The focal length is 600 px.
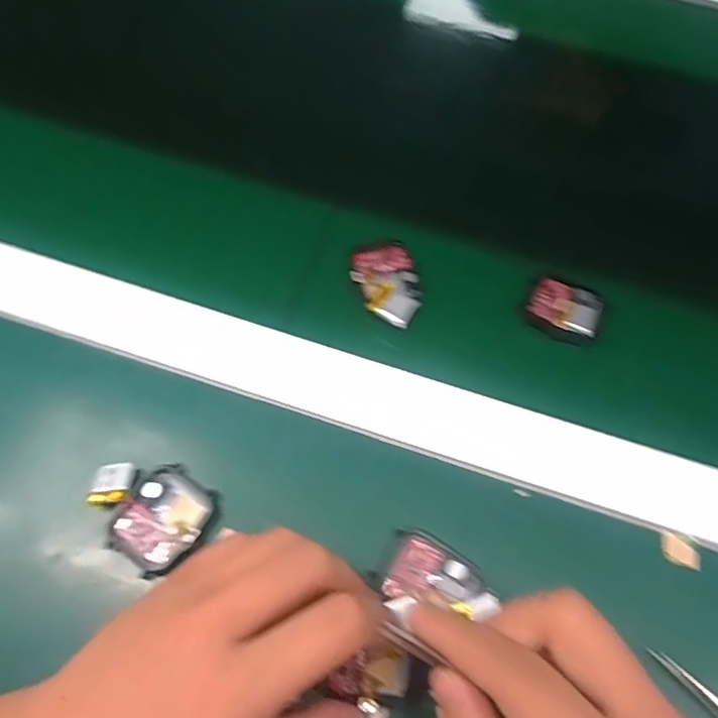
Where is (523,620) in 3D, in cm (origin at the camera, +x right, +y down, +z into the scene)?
(5.6, 8.9, 20.5)

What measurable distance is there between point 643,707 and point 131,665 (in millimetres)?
173

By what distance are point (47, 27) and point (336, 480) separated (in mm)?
1166

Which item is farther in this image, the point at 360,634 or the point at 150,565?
the point at 150,565

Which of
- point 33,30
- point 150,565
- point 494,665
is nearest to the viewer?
point 494,665

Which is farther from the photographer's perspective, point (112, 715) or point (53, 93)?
point (53, 93)

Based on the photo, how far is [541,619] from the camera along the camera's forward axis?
203 millimetres

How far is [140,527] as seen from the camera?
282 millimetres

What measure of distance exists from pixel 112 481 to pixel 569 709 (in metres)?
0.216

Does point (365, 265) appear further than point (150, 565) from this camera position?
Yes

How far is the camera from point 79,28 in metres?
1.193

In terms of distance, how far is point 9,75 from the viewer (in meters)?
1.242

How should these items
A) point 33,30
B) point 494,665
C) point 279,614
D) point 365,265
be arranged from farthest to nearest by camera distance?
point 33,30 → point 365,265 → point 279,614 → point 494,665

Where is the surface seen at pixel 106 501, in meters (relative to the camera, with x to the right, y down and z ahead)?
(-0.119, 0.067, 0.284)

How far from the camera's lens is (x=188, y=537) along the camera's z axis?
0.276 meters

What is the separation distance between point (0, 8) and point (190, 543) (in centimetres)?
132.3

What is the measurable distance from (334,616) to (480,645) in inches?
1.98

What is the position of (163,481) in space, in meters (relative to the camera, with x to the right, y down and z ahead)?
(-0.094, 0.059, 0.291)

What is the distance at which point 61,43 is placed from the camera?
4.011 ft

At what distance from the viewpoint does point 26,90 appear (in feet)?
4.187

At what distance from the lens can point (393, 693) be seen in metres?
0.261

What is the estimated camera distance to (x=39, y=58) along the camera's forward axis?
48.54 inches
